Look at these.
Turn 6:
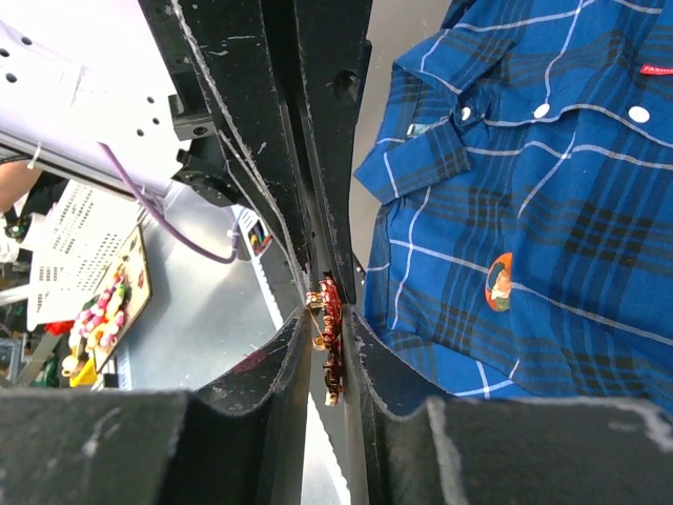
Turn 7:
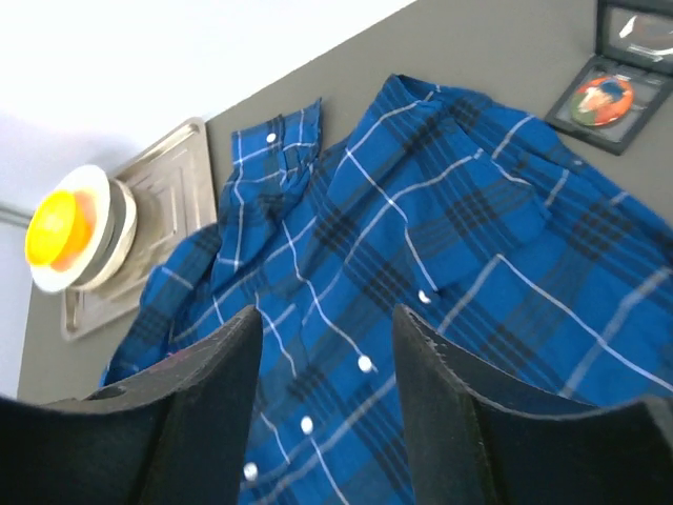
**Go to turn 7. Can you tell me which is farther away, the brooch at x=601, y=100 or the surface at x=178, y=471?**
the brooch at x=601, y=100

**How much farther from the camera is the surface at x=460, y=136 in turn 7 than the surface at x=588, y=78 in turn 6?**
4.9 inches

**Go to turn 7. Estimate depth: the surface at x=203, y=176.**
about 23.4 inches

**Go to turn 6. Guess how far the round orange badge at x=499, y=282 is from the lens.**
about 12.0 inches

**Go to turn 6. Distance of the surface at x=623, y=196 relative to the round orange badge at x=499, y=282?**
about 3.8 inches

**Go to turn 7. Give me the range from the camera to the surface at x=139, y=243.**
about 24.9 inches

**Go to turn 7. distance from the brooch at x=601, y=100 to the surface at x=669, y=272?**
about 6.3 inches

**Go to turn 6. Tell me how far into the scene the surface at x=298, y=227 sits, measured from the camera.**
about 5.4 inches

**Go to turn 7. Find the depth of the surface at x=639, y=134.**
about 13.1 inches

